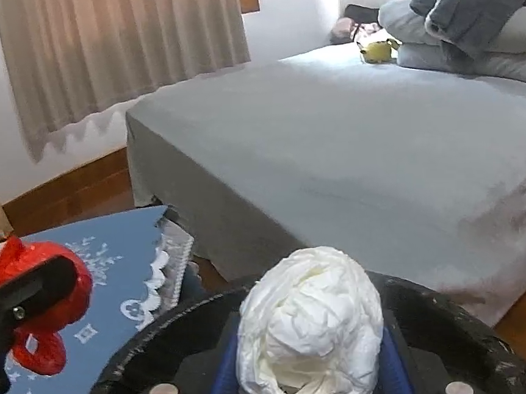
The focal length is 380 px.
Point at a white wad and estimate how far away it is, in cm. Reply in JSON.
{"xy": [310, 346], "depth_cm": 9.6}
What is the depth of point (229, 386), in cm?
9.1
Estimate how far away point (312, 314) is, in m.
0.10
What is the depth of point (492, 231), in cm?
58.1
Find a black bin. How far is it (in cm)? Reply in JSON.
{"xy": [463, 316], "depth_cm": 28.5}
